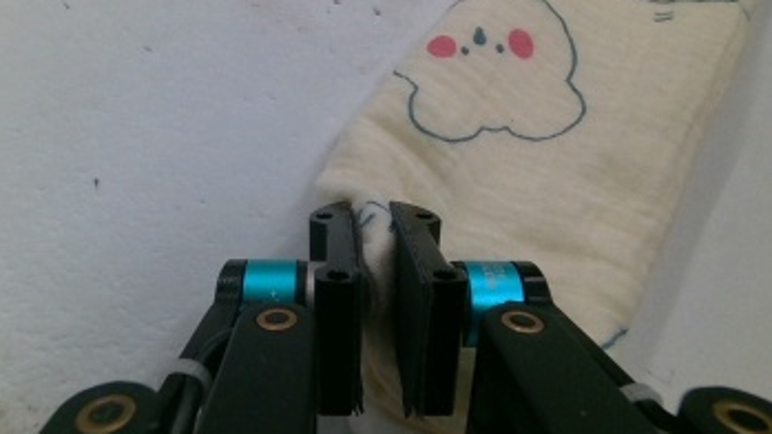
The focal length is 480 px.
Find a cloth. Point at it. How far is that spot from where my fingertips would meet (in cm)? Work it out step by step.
Where the fingertips would meet: at (364, 253), depth: about 11.4 cm
Cloth: at (527, 129), depth: about 13.0 cm
Forward = object depth - fingertip depth = 13.0 - 11.4 = 1.6 cm
Right of the fingertips: about 4.6 cm
Down from the fingertips: about -3.3 cm
Total distance = sqrt(forward^2 + right^2 + down^2) = sqrt(1.6^2 + 4.6^2 + (-3.3)^2) = 5.9 cm
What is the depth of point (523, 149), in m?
0.127
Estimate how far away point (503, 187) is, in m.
0.119
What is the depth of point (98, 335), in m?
0.106
